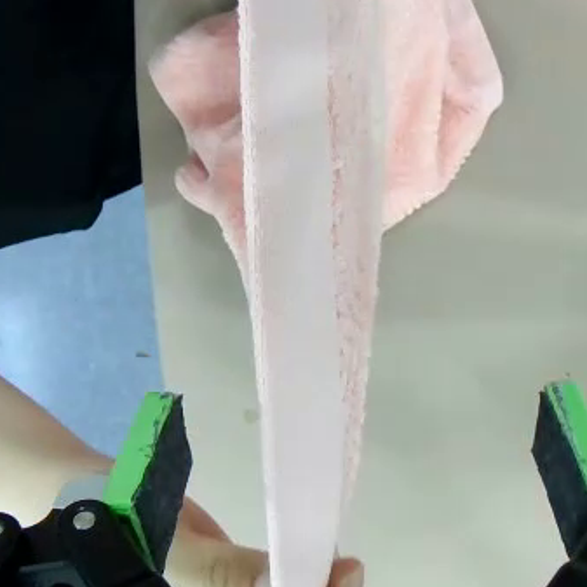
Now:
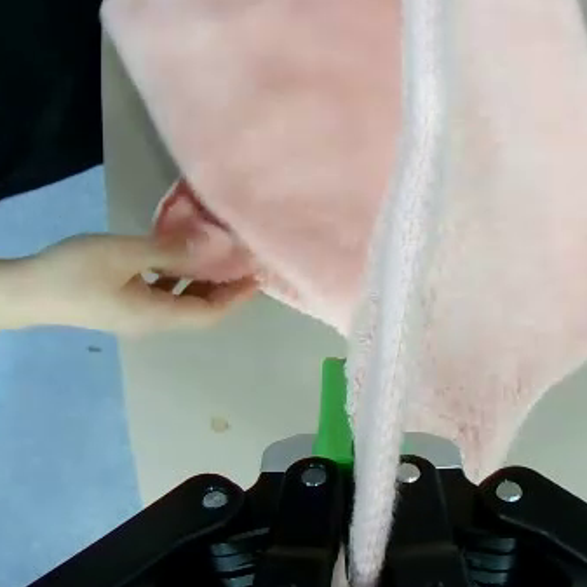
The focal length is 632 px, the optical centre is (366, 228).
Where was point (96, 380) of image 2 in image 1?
[145, 385]
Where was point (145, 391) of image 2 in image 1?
[184, 385]
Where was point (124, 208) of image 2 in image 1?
[161, 219]
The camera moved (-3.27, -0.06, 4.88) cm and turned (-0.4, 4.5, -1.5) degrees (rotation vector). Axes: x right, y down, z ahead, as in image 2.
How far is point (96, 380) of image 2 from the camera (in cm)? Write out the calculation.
In image 1: (145, 385)
Lens distortion: too large to triangulate
Depth by eye: about 165.0 cm
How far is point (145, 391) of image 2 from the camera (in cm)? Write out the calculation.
In image 1: (184, 385)
Lens distortion: too large to triangulate
Depth by eye: about 57.0 cm
